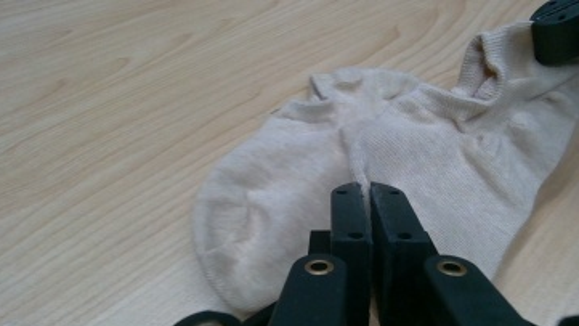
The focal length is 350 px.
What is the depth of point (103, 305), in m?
0.15
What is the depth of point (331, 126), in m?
0.20
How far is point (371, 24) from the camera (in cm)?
28.6
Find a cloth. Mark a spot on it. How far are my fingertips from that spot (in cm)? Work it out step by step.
Where the fingertips would meet: pixel (360, 216), depth ≈ 11.4 cm
Cloth: pixel (464, 145), depth ≈ 16.9 cm
Forward = object depth - fingertip depth = 16.9 - 11.4 = 5.5 cm
Right of the fingertips ≈ 5.5 cm
Down from the fingertips ≈ -3.1 cm
Straight-line distance = sqrt(forward^2 + right^2 + down^2) = sqrt(5.5^2 + 5.5^2 + (-3.1)^2) = 8.4 cm
